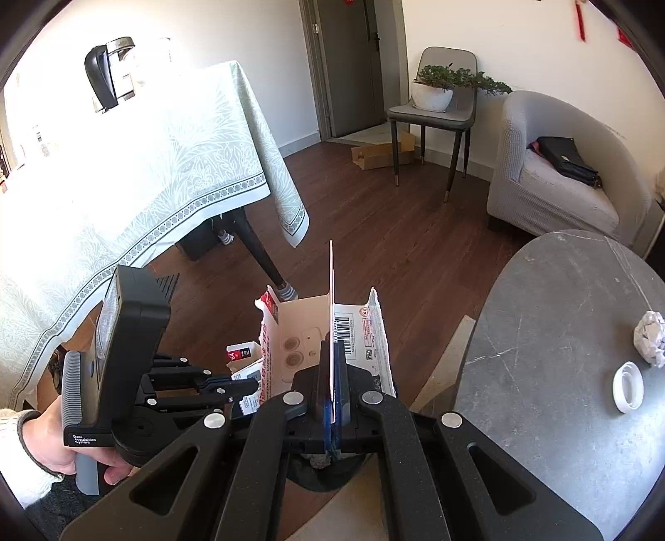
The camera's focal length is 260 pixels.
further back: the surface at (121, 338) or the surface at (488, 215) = surface at (488, 215)
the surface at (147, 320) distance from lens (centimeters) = 10
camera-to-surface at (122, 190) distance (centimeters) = 29
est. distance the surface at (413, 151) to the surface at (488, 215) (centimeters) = 70
